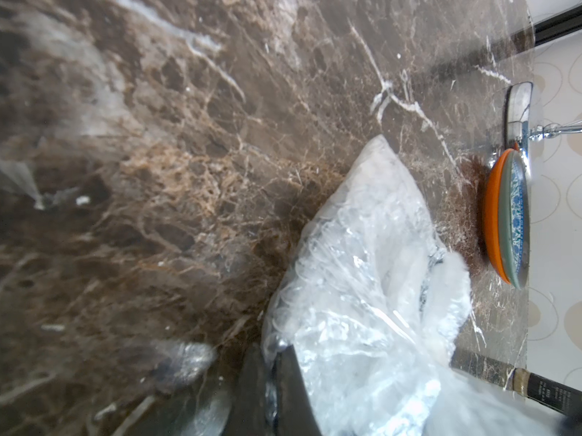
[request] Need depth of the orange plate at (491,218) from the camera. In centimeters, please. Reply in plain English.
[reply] The orange plate at (491,218) sits 28.0 cm from the camera.
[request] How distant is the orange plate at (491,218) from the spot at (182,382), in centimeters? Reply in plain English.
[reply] The distance of the spot at (182,382) from the orange plate at (491,218) is about 32.1 cm.
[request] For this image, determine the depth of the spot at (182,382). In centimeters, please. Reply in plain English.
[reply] In this image, the depth of the spot at (182,382) is roughly 8.1 cm.
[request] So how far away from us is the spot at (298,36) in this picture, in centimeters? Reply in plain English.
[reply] The spot at (298,36) is at a depth of 11.6 cm.
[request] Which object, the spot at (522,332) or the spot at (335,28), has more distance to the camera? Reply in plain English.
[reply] Of the spot at (522,332) and the spot at (335,28), the one with the larger depth is the spot at (522,332).
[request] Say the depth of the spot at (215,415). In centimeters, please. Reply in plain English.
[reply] The camera sees the spot at (215,415) at a depth of 9.0 cm.
